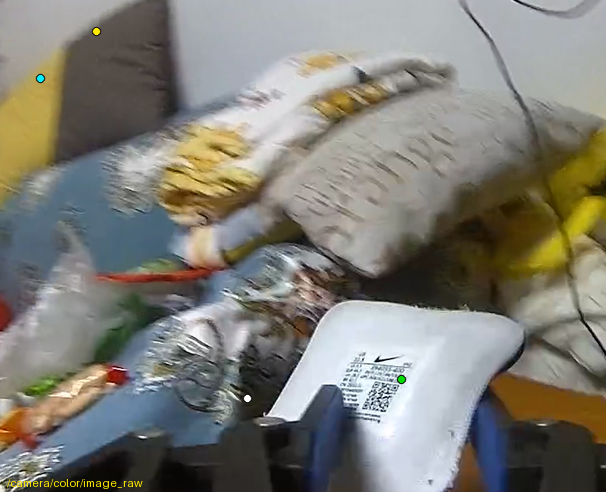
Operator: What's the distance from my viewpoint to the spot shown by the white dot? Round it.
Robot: 39 centimetres
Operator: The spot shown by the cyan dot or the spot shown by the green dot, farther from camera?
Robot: the spot shown by the cyan dot
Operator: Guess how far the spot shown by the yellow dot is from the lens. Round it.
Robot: 115 centimetres
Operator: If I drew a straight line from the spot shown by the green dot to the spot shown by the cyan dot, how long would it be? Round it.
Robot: 141 centimetres
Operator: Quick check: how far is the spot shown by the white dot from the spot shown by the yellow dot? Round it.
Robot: 107 centimetres
